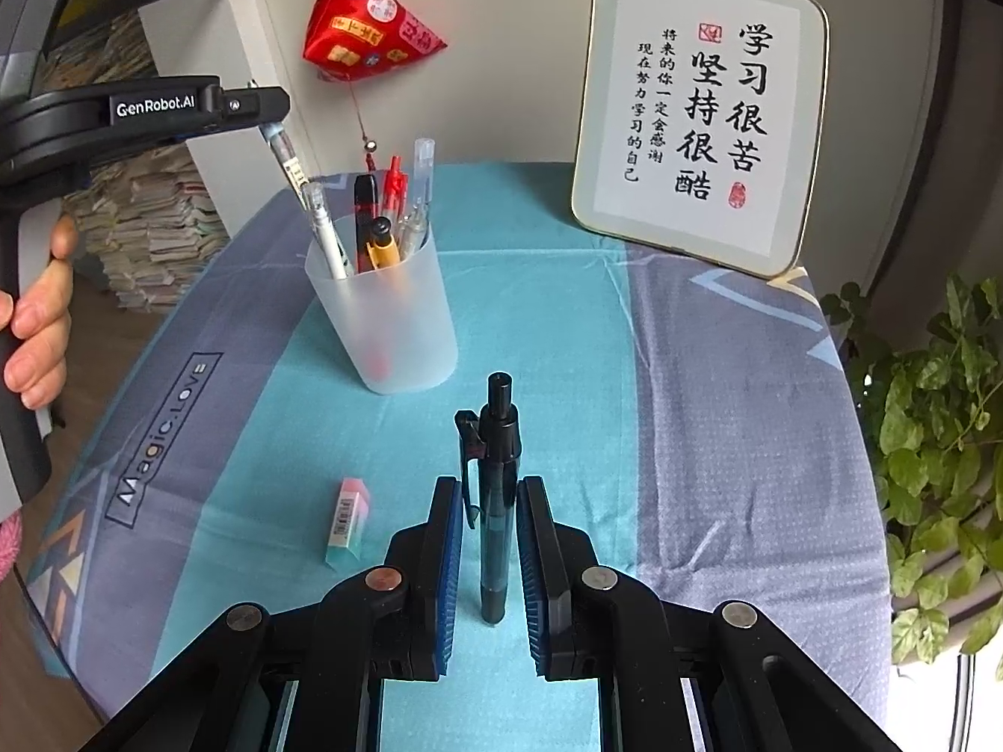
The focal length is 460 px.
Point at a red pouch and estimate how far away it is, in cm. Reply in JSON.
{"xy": [361, 34], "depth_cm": 45.4}
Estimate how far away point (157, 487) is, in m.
0.255
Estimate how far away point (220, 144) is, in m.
0.679
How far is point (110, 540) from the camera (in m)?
0.229
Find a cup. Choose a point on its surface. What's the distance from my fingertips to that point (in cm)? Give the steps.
Where the fingertips would meet: pixel (491, 497), depth: about 12.9 cm
Cup: pixel (389, 317), depth: about 23.8 cm
Ahead = object depth - fingertip depth = 23.8 - 12.9 = 10.9 cm
Right of the fingertips: about -5.3 cm
Down from the fingertips: about -6.5 cm
Distance = sqrt(ahead^2 + right^2 + down^2) = sqrt(10.9^2 + (-5.3)^2 + (-6.5)^2) = 13.8 cm
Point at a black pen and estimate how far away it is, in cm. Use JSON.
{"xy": [489, 439], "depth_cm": 11.3}
